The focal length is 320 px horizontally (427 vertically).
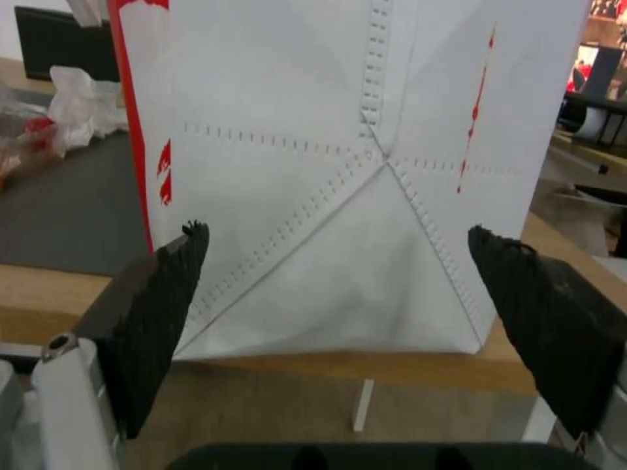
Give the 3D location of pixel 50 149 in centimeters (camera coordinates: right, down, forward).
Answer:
(-29.0, -7.0, 34.5)

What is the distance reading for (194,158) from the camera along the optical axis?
0.15 m

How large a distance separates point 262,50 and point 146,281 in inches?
3.60

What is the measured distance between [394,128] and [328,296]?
74mm

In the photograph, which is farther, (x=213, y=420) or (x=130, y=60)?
(x=213, y=420)

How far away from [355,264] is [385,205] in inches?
1.10

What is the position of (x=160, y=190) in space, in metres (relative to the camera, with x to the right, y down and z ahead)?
(-0.076, -0.016, 0.156)

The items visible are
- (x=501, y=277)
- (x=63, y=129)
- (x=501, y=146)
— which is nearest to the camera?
(x=501, y=277)

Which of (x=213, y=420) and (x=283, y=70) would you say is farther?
(x=213, y=420)

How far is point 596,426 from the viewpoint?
3.05 inches

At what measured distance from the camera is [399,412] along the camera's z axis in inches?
46.72

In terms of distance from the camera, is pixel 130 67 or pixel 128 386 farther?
pixel 130 67

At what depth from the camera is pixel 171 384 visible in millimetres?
1131

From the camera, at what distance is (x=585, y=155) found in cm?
101.6

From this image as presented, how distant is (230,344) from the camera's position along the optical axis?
176 millimetres

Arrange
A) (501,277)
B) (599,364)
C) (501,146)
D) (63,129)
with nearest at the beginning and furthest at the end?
(599,364), (501,277), (501,146), (63,129)

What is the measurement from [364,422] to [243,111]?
1146 millimetres

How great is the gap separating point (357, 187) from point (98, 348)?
0.386 ft

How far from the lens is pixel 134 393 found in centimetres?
7.8

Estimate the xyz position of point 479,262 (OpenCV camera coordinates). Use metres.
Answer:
(0.062, 0.008, 0.120)

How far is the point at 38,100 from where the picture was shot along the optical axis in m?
0.51

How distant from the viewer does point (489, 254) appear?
0.11 metres

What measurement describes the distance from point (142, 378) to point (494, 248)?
11.4 cm
